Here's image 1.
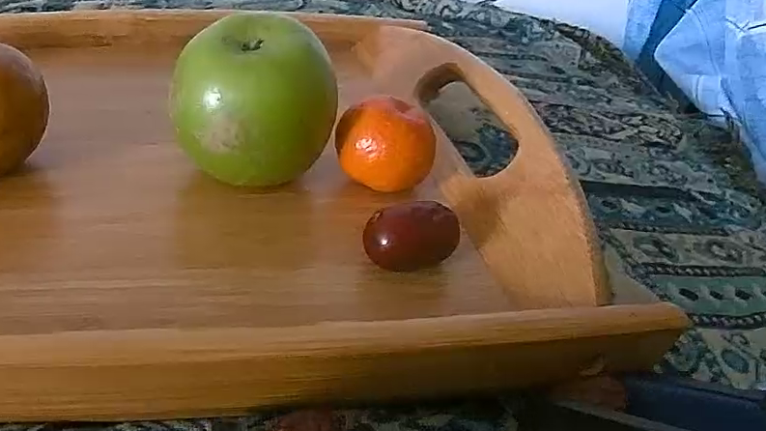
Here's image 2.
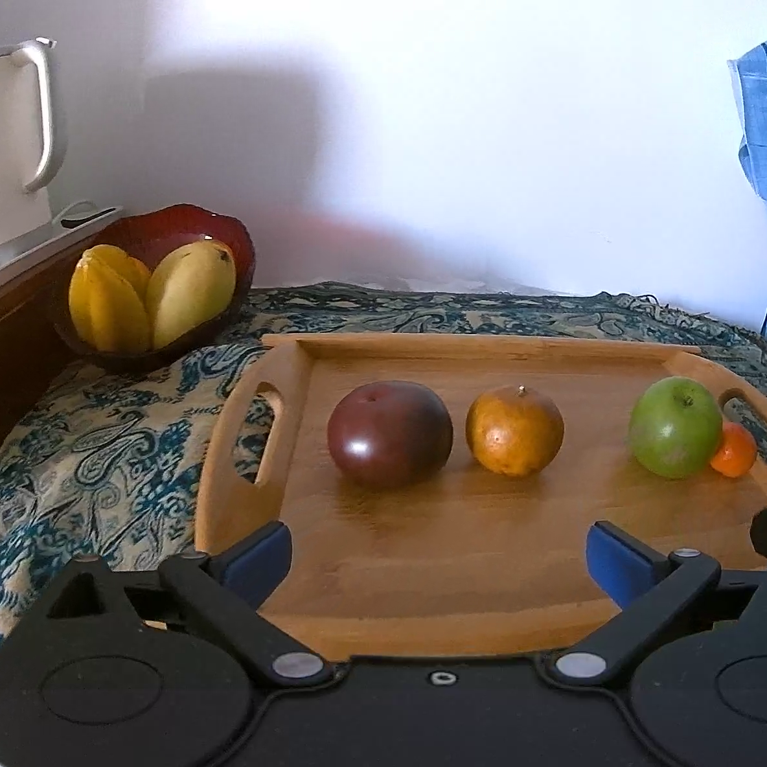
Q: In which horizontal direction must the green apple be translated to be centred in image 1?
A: Right
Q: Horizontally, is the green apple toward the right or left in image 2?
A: Right
